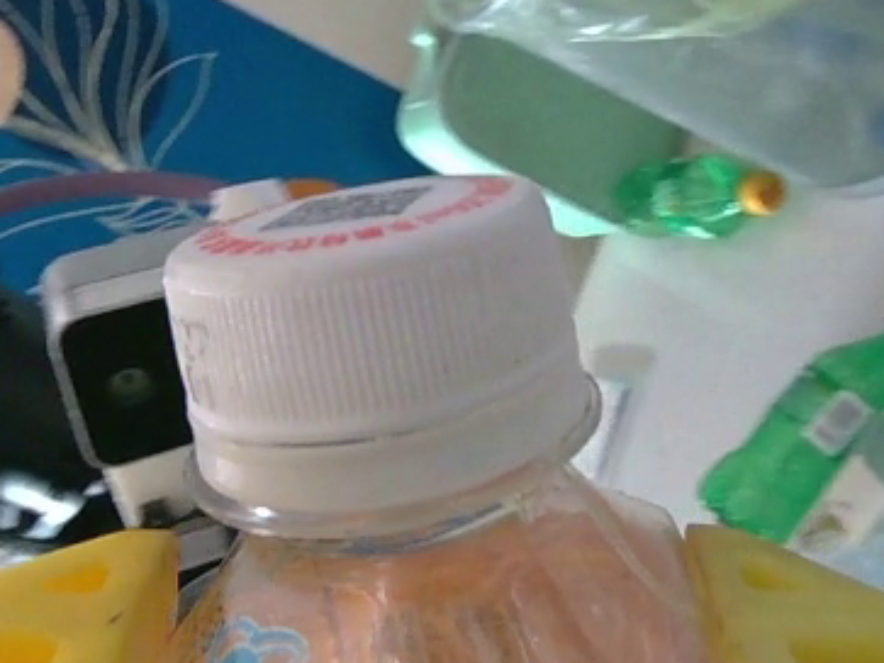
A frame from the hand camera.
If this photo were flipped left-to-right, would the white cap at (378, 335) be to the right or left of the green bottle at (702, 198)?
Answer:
Right.
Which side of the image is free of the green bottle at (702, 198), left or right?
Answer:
Left.
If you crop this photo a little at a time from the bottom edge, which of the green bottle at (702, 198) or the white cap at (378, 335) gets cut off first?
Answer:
The white cap.
